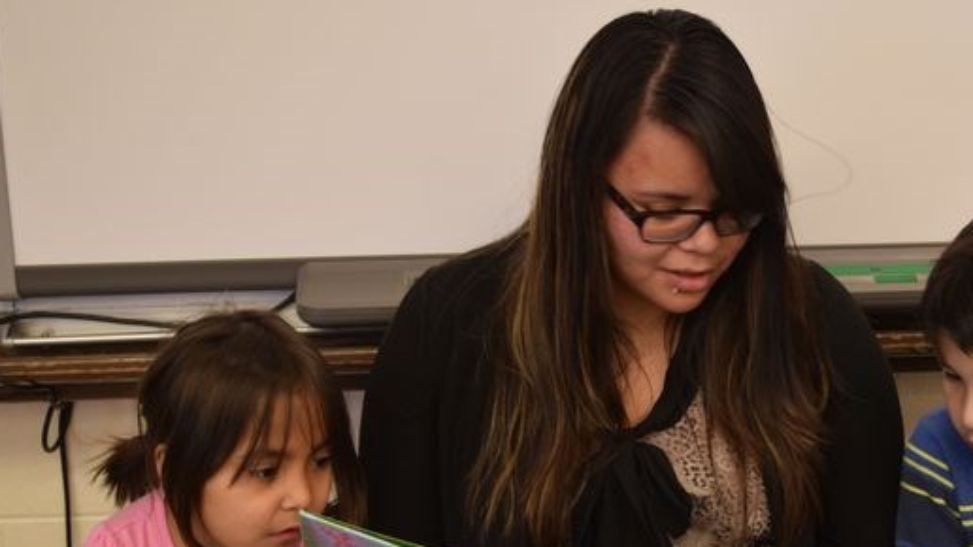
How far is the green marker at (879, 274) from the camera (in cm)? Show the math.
Opposite edges: (826, 267), (932, 265)
Real size parallel to the image plane: about 13.2 cm
Apparent size = sqrt((932 - 826)^2 + (267 - 265)^2) = 106 px
Focal length: about 1350 px
Depth = focal length * real size / apparent size = 1350 * 13.2 / 106 = 168.1 cm
